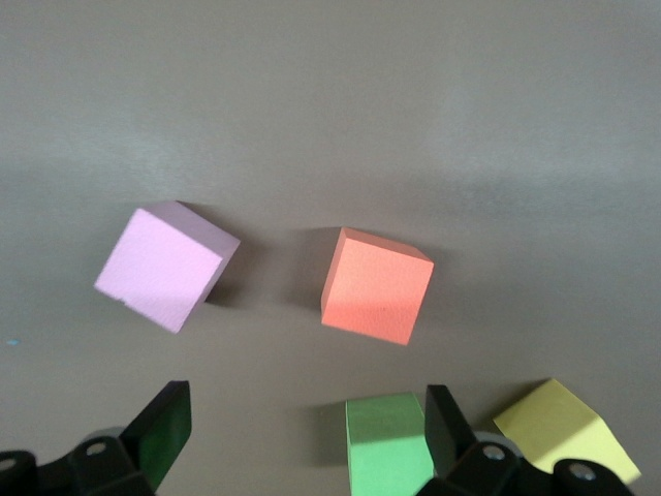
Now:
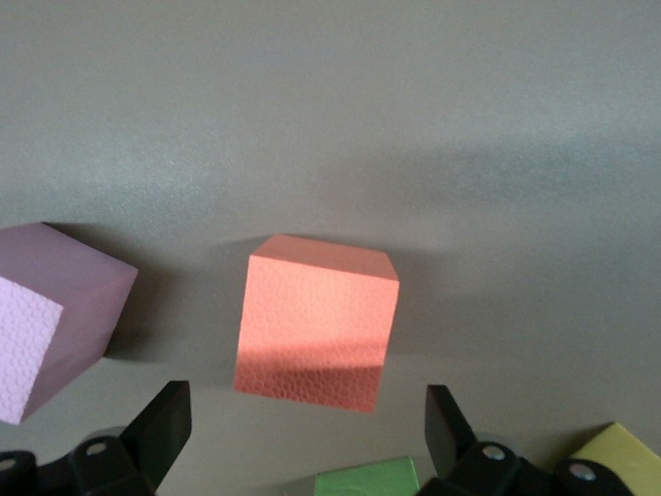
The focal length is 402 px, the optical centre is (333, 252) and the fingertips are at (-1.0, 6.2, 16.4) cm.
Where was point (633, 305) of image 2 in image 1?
[571, 299]
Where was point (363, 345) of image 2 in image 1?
[406, 301]
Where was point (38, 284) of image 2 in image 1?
[204, 242]
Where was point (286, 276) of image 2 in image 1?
[366, 252]
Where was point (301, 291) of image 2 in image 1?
[374, 263]
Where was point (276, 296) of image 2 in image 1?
[358, 264]
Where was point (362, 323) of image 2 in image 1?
[408, 287]
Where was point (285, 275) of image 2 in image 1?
[365, 252]
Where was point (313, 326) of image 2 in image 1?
[377, 286]
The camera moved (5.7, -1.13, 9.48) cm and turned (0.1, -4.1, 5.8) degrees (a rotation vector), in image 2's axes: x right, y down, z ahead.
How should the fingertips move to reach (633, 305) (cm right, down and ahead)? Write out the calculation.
Match in image 1: (571, 299)
Lens distortion: small
Without the rotation = (571, 299) rotated by (-0.1, 4.1, -5.8) degrees = (615, 275)
Shift in y = 275 - 305 = -30 px
Pixels from centre = 275 - 252 = 23 px
Depth = (focal length * move down - pixels from centre * move ahead) / shift = (402 * (-1.13) - 23 * 9.48) / (-30) = (-454.26 - 218.04) / (-30) = -672.3 / (-30) = 22.4 cm
Right of the camera ≈ 16.9 cm
Down from the camera ≈ 3.0 cm
Offset = (right, down, depth) - fingertips = (16.9, 3.0, 22.4) - (-1.0, 6.2, 16.4) = (17.9, -3.2, 6.0) cm
Would the fingertips close on that exact spot? no
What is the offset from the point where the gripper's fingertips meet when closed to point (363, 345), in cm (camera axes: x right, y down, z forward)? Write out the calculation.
Match in image 1: (406, 301)
Lens distortion: small
Without the rotation = (406, 301) rotated by (-0.1, 4.1, -5.8) degrees = (441, 293)
Shift in x = 441 - 363 = 78 px
Pixels from centre = 441 - 333 = 108 px
Depth = (focal length * move right - pixels from centre * move ahead) / shift = (402 * 5.7 - 108 * 9.48) / 78 = (2291.4 - 1023.84) / 78 = 1267.56 / 78 = 16.3 cm
Right of the camera = (x - centre x) * depth / focal length = (363 - 333) * 16.3 / 402 = 1.2 cm
Down from the camera = (y - centre y) * depth / focal length = (345 - 252) * 16.3 / 402 = 3.8 cm
Offset = (right, down, depth) - fingertips = (1.2, 3.8, 16.3) - (-1.0, 6.2, 16.4) = (2.2, -2.4, -0.1) cm
Would the fingertips close on that exact spot? no
